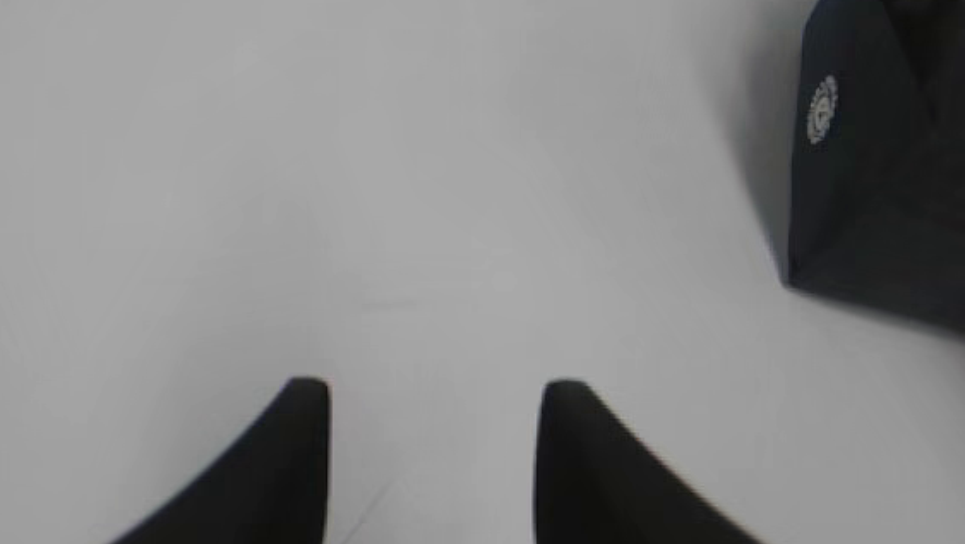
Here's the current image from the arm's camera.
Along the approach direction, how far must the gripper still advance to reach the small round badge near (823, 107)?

30.9cm

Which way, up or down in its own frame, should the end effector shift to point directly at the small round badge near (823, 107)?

Down

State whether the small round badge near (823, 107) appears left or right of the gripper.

Right

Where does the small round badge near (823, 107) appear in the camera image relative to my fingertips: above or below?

Above

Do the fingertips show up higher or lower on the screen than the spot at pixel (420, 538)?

Higher

